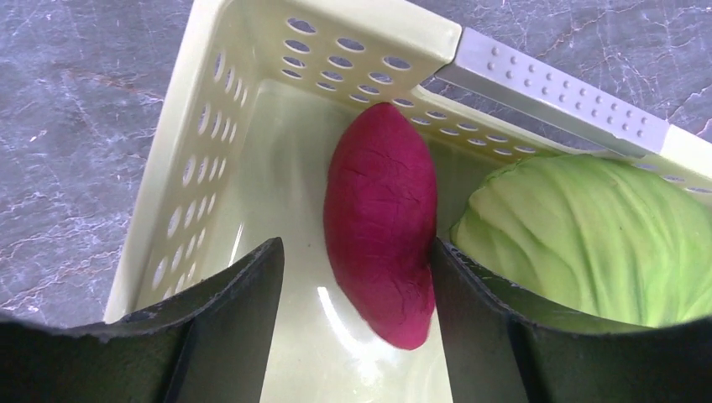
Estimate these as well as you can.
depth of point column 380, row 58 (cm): 11.2
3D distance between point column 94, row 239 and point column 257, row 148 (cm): 8.1
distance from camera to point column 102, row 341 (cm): 4.4
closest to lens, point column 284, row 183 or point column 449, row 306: point column 449, row 306
